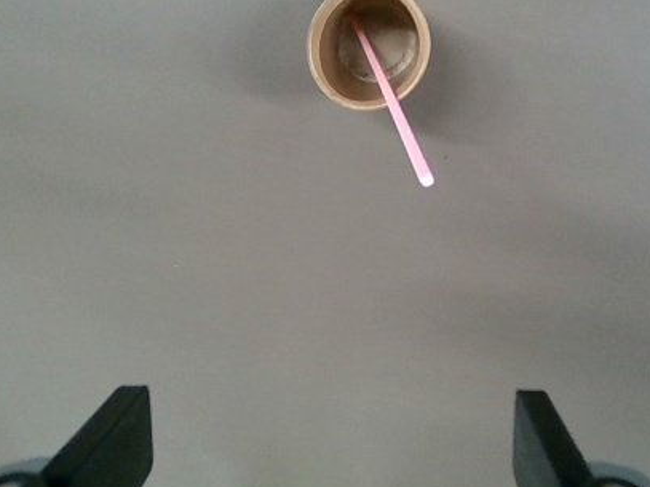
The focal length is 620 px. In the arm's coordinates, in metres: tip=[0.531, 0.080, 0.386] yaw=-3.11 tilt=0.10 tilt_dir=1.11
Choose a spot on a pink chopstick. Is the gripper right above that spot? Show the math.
Pink chopstick: at (404, 133)
Going straight down, the gripper lands at: (383, 157)
Gap right in the picture ≈ 0.018 m
Gap up in the picture ≈ 0.041 m
Picture right, in the arm's axes = (cos(yaw), sin(yaw)) = (cos(-3.11), sin(-3.11)) = (-1.000, -0.032)
Picture up, in the arm's axes = (-sin(yaw), cos(yaw)) = (0.032, -1.000)
Move = gap right · picture right + gap up · picture up = 0.018 · (-1.000, -0.032) + 0.041 · (0.032, -1.000) = (-0.017, -0.042) m
Target = tip + move = (0.531, 0.080) + (-0.017, -0.042) = (0.514, 0.038) m
Length of the move = √((-0.017)² + (-0.042)²) = 0.045 m
Lined up (within 0.02 m)? 0.045 ≥ 0.02, so no
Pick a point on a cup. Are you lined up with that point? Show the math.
Cup: at (395, 24)
Going straight down, the gripper lands at: (383, 157)
Gap right in the picture ≈ 0.012 m
Gap up in the picture ≈ 0.113 m
Picture right, in the arm's axes = (cos(yaw), sin(yaw)) = (cos(-3.11), sin(-3.11)) = (-1.000, -0.032)
Picture up, in the arm's axes = (-sin(yaw), cos(yaw)) = (0.032, -1.000)
Move = gap right · picture right + gap up · picture up = 0.012 · (-1.000, -0.032) + 0.113 · (0.032, -1.000) = (-0.008, -0.113) m
Target = tip + move = (0.531, 0.080) + (-0.008, -0.113) = (0.523, -0.033) m
Length of the move = √((-0.008)² + (-0.113)²) = 0.113 m
Lined up (within 0.02 m)? 0.113 ≥ 0.02, so no
